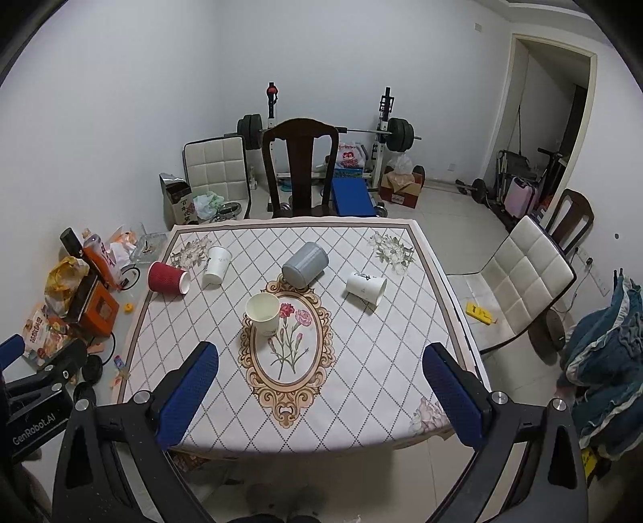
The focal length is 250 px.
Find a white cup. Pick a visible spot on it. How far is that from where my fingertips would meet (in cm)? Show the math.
Where the fingertips would meet: at (322, 340), depth ≈ 12.9 cm
White cup: at (262, 307), depth ≈ 51.1 cm
Ahead = object depth − fingertip depth = 51.1 − 12.9 = 38.2 cm
Right of the fingertips ≈ -12.4 cm
Down from the fingertips ≈ 3.9 cm
Total distance = √(ahead² + right² + down²) = √(38.2² + (-12.4)² + 3.9²) = 40.4 cm
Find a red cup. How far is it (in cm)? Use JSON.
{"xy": [164, 278], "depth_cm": 56.7}
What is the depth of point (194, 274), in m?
0.666
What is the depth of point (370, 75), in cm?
172.8
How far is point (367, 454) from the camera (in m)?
0.902
